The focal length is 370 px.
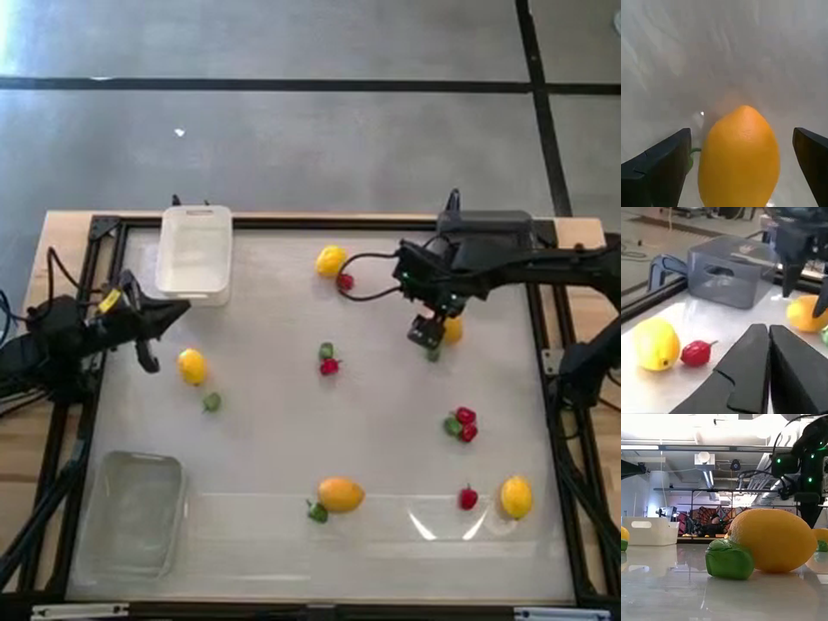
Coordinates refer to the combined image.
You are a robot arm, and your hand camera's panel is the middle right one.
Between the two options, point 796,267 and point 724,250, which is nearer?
point 796,267

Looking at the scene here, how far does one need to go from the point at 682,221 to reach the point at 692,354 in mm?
4889

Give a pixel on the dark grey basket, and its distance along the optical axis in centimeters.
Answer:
(726, 271), 61.1 centimeters

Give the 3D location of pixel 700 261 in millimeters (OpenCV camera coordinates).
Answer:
(-41, -84, 622)

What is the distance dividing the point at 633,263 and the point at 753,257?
2.969m

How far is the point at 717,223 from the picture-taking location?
5.119 meters

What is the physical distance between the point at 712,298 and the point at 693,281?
0.046m

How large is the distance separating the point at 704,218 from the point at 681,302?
482.8 centimetres

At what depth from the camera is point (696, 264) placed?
62.8 cm

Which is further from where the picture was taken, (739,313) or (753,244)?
(753,244)

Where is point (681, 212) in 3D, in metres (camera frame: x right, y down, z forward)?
(-0.640, -1.459, 5.316)

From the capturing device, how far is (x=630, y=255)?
3.684 m

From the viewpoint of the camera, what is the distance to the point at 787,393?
8.1 centimetres

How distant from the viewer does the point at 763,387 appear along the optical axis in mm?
68

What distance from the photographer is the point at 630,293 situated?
9.315ft

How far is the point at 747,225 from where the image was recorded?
16.503ft

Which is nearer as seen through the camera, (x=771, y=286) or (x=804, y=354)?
(x=804, y=354)

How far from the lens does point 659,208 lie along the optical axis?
5265mm
